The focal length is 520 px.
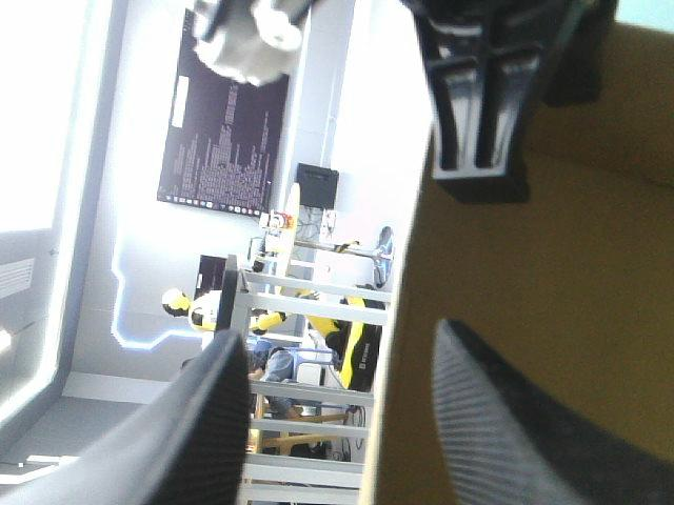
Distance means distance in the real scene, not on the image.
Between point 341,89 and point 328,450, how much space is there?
163.12 inches

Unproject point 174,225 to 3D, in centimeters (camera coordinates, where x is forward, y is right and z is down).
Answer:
(608.6, -184.9, -1.1)

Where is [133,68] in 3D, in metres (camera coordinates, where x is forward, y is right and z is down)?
(5.973, -2.270, -1.798)

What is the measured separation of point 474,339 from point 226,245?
6214mm

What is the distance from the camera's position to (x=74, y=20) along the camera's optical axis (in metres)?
5.156

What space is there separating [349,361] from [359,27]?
419.2cm

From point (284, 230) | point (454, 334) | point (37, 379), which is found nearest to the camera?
point (454, 334)

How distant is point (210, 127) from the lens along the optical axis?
20.077ft

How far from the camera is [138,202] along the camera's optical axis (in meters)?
6.026

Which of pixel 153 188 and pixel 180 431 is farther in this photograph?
pixel 153 188

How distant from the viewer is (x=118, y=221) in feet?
19.684

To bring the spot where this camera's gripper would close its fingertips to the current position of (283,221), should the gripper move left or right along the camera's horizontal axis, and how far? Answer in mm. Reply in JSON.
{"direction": "left", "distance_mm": 345}

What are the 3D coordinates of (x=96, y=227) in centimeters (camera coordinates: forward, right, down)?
(597.2, -269.2, 1.4)

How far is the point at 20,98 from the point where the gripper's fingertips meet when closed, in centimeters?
528.4

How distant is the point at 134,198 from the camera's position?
6.018m

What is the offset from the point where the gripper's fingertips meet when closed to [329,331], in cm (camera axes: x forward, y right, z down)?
(371.2, -3.0, 74.6)

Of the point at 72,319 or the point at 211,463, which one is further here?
the point at 72,319

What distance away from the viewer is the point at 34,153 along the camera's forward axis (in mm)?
4793

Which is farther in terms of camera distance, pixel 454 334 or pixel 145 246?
pixel 145 246

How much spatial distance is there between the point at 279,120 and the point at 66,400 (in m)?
3.888

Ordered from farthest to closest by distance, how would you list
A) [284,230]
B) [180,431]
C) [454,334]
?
1. [284,230]
2. [454,334]
3. [180,431]

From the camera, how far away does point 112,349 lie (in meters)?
6.024

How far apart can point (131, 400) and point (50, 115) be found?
124.97 inches

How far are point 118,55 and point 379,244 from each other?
12.971ft

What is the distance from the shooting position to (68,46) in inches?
201.93

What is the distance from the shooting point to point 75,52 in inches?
206.82

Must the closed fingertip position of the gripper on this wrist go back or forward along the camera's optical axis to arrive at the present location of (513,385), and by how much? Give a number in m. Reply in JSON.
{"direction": "back", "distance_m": 0.033}
